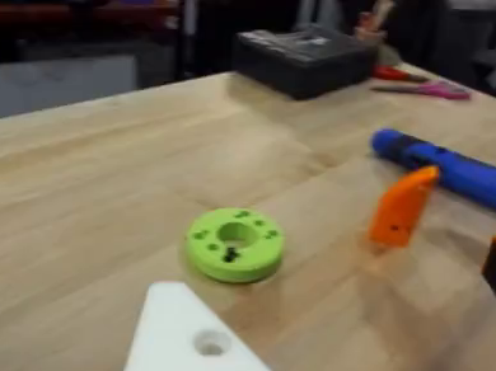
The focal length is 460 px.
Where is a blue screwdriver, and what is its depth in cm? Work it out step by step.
Location: (486, 183)
Edge pixels: (450, 190), (463, 157)
Apparent size = sqrt((463 - 450)^2 + (190 - 157)^2) = 35 px
Actual size: about 4.2 cm
Depth = focal length * actual size / apparent size = 460 * 4.2 / 35 = 55.2 cm
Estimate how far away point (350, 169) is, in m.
0.592
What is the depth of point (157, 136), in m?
0.588
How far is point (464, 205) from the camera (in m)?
0.564
